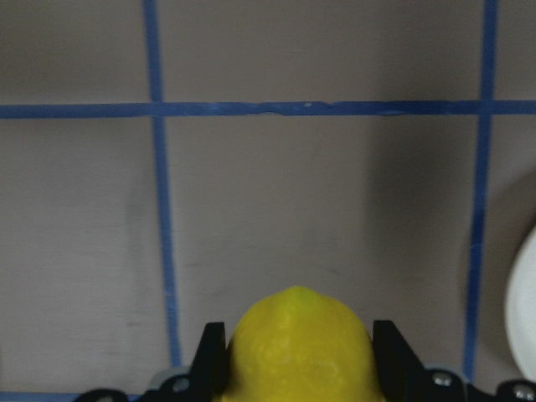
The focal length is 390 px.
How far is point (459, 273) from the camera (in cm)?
30.3
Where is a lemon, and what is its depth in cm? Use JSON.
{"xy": [300, 347], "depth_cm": 12.4}
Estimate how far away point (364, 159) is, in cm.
28.8
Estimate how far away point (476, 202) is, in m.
0.292
